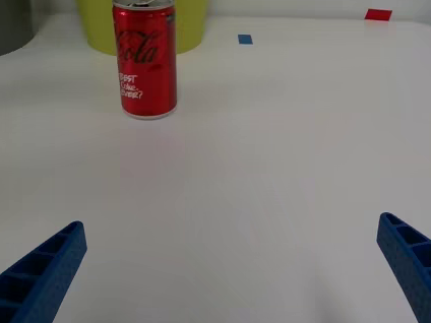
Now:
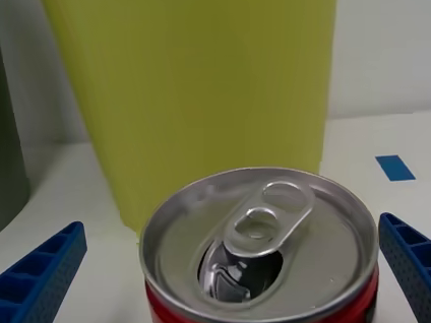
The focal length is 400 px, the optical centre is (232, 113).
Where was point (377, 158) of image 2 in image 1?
[238, 35]
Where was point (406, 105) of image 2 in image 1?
[270, 13]
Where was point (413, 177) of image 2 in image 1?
[252, 43]
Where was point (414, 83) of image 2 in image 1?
out of view
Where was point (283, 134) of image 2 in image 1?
[176, 3]
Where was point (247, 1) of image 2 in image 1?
out of view
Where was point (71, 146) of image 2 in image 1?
[53, 15]
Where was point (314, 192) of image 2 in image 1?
out of view
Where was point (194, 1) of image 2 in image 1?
out of view
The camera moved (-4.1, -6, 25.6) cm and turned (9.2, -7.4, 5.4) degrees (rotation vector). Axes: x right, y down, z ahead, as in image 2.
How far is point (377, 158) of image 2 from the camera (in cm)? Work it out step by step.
In image 1: (238, 35)
Lens distortion: small
Corrected for the turn = (238, 35) rotated by (-9.2, 7.4, -5.4) degrees = (285, 97)
Disparity in x = 285 - 377 = -92 px
Pixels from centre = 285 - 232 = 53 px
Depth = (focal length * move right - pixels from centre * move ahead) / disparity = (400 * (-4.1) - 53 * 25.6) / (-92) = (-1640 - 1356.8) / (-92) = -2996.8 / (-92) = 32.6 cm
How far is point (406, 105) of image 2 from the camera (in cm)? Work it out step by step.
In image 1: (270, 13)
Lens distortion: small
Corrected for the turn = (270, 13) rotated by (-9.2, 7.4, -5.4) degrees = (315, 72)
Disparity in x = 315 - 406 = -91 px
Pixels from centre = 315 - 232 = 83 px
Depth = (focal length * move right - pixels from centre * move ahead) / disparity = (400 * (-4.1) - 83 * 25.6) / (-91) = (-1640 - 2124.8) / (-91) = -3764.8 / (-91) = 41.4 cm
